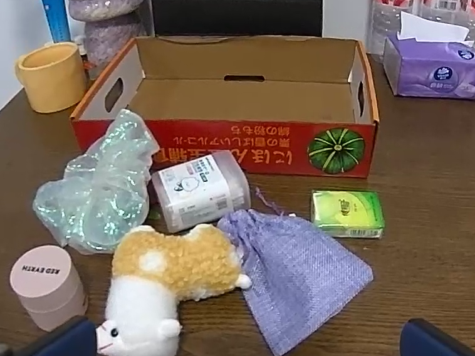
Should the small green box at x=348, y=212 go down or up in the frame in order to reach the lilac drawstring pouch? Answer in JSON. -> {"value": "down"}
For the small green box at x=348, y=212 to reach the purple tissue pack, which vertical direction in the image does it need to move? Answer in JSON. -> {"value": "up"}
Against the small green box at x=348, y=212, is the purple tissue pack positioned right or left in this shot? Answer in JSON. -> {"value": "right"}
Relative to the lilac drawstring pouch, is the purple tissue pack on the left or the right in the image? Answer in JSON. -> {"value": "right"}
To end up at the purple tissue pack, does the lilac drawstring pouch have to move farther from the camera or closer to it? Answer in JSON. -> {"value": "farther"}
